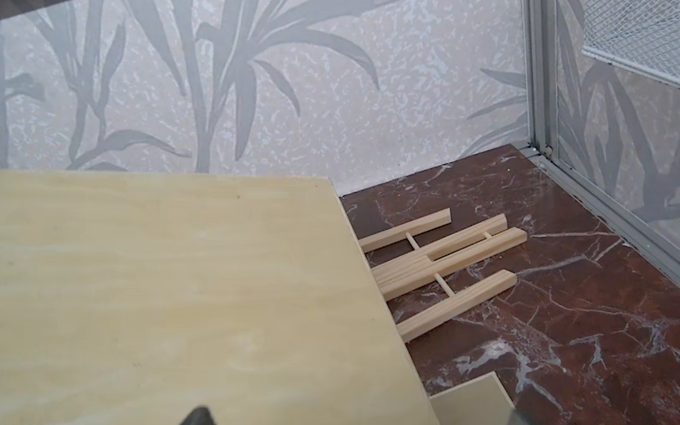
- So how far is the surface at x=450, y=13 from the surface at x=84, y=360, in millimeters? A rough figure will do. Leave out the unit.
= 586
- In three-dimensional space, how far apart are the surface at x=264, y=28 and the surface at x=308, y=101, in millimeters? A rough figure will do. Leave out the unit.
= 113
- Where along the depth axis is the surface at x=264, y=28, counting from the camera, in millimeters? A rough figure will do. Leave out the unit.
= 583
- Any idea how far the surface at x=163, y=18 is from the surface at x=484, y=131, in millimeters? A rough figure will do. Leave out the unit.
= 502
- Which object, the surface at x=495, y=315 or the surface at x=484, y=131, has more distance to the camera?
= surface at x=484, y=131
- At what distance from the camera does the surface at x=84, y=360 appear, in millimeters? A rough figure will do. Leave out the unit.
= 193
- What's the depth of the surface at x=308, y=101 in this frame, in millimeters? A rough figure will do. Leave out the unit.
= 636
